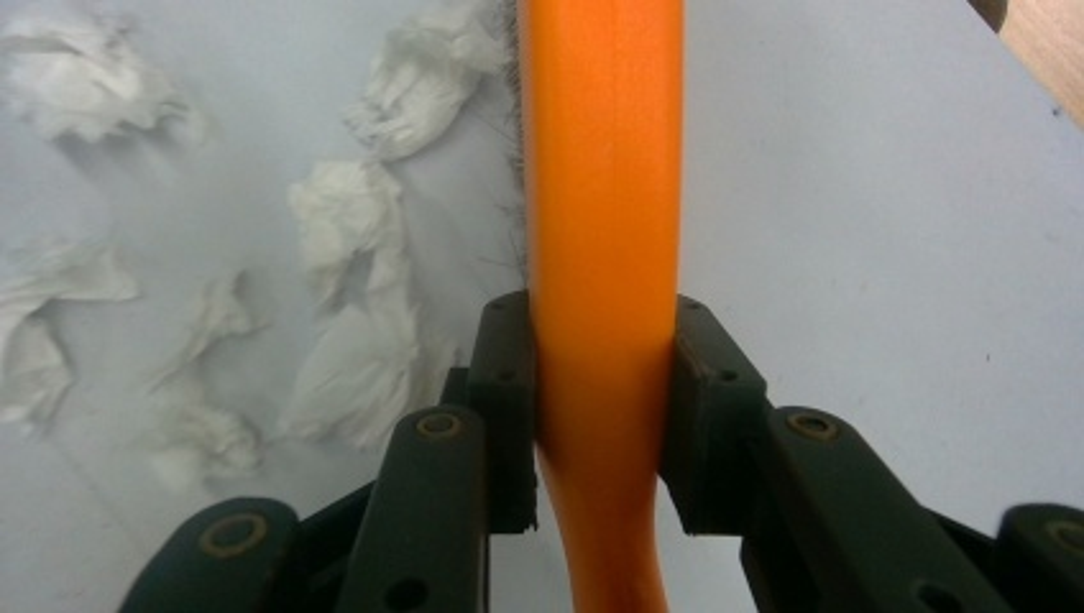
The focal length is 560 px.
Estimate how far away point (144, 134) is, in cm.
15.9
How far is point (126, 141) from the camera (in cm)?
15.9
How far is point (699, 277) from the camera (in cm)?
16.7
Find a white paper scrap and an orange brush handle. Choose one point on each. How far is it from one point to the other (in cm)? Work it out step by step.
White paper scrap: pixel (435, 60), depth ≈ 14.9 cm
Orange brush handle: pixel (599, 57), depth ≈ 7.5 cm
Offset across the image ≈ 4.9 cm
Depth offset = 14.9 - 7.5 = 7.4 cm
Straight-line distance = √(offset across the image² + depth offset²) = √(4.9² + 7.4²) = 8.9 cm
